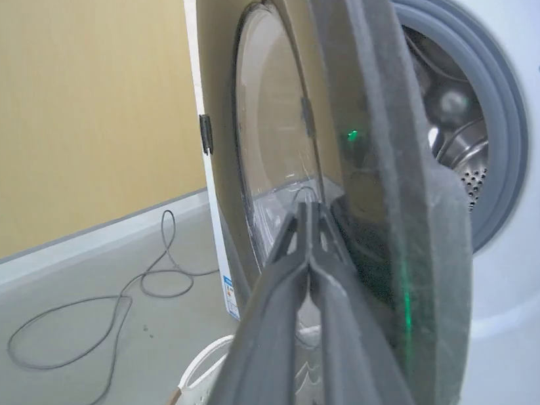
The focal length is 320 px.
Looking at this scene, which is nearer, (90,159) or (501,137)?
(501,137)

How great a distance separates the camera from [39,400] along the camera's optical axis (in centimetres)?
64.8

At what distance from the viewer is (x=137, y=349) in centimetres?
73.9

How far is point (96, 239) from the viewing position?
1099 millimetres

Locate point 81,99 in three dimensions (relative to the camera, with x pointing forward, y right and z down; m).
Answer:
(0.929, -0.520, -0.286)

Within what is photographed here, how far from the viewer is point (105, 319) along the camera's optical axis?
82.7 centimetres

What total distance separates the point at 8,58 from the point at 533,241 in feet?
3.537

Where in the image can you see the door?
(357, 158)

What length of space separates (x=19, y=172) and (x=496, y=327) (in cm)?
108.7

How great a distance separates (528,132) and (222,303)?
0.754 meters

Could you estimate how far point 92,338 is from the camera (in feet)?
2.556

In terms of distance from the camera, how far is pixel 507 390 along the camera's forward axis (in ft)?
1.093

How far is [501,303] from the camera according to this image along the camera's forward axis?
31.3 cm

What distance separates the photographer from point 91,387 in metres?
0.666

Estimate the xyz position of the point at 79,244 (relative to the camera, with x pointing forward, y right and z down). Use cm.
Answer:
(106.5, -59.4, 13.1)

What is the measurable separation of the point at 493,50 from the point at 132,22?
0.987 metres

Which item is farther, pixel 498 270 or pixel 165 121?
pixel 165 121

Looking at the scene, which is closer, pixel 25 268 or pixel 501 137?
pixel 501 137
